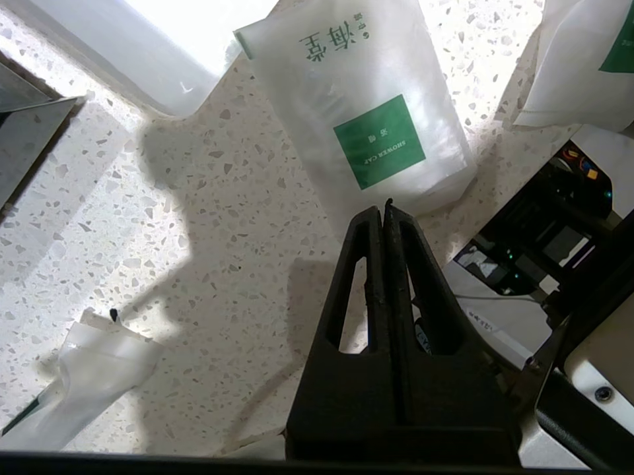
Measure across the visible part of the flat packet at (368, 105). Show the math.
Actual span ≈ 6.4 cm
Edge pixels: (291, 138), (443, 74)
Span in the image = √((443 − 291)² + (138 − 74)²) = 165 px
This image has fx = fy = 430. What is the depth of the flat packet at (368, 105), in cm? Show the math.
Depth = focal length × actual span / span in the image = 430 × 6.4 / 165 = 16.7 cm
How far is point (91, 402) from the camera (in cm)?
19.5
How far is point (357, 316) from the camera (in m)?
0.210
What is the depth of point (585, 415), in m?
0.278
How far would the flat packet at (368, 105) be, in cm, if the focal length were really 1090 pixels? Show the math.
Depth = focal length × actual span / span in the image = 1090 × 6.4 / 165 = 42.3 cm
